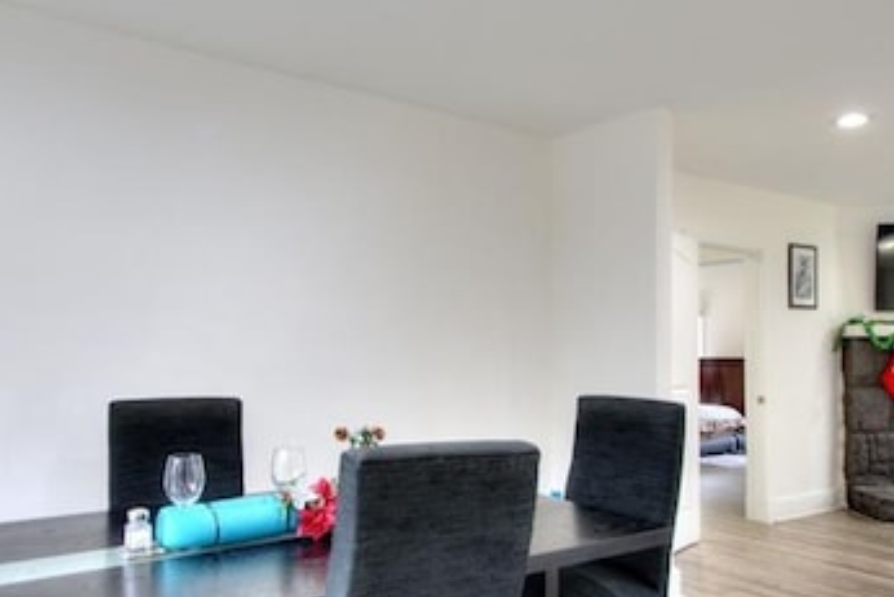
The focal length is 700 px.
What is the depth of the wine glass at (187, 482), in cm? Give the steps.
Opposite edges: (184, 452), (184, 505)
Real size ≈ 13.8 cm
Size in pixels = 505 − 452 = 53 px
Distance from the camera = focal length × real size ÷ size in pixels = 700 × 13.8 ÷ 53 = 182.3 cm
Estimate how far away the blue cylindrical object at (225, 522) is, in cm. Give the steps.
Opposite edges: (153, 531), (296, 513)
Real size ≈ 36.4 cm
Size in pixels = √((296 − 153)² + (531 − 513)²) = 144 px
Distance from the camera = focal length × real size ÷ size in pixels = 700 × 36.4 ÷ 144 = 176.9 cm
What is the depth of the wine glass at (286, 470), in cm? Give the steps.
Opposite edges: (289, 445), (289, 500)
Real size ≈ 15.2 cm
Size in pixels = 500 − 445 = 55 px
Distance from the camera = focal length × real size ÷ size in pixels = 700 × 15.2 ÷ 55 = 193.5 cm
